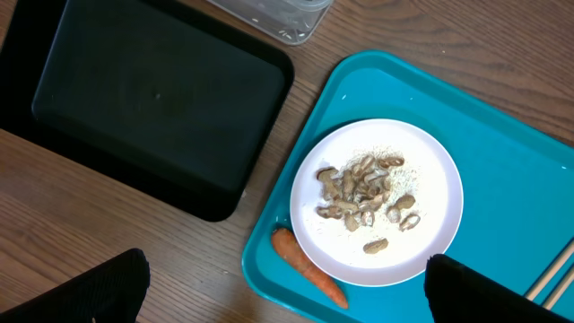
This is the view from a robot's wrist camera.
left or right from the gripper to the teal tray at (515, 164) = Right.
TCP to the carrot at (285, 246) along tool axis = 17.0 centimeters.
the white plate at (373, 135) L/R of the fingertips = Right.
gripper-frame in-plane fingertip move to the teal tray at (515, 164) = Right by 25.7 centimeters, down by 7.3 centimeters.
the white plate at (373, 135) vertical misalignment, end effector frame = Down by 4.0 centimeters.
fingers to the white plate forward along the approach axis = 22.4 centimeters.
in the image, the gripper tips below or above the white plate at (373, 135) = Below.
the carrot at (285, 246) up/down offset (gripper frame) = Down by 14.5 centimeters.
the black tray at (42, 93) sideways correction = Left by 27.4 centimeters.
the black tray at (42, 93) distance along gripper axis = 25.2 centimeters.
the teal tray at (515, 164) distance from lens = 32.5 centimeters.
